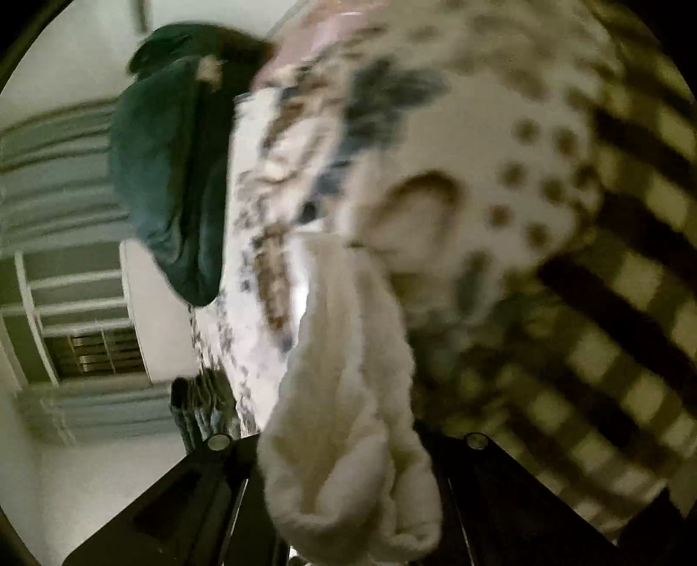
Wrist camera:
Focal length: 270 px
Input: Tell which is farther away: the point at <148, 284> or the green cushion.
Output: The point at <148, 284> is more distant.
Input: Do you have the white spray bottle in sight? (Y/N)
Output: N.
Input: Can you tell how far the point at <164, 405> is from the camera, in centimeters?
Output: That's 185.4 cm.
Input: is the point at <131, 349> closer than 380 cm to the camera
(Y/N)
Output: Y.
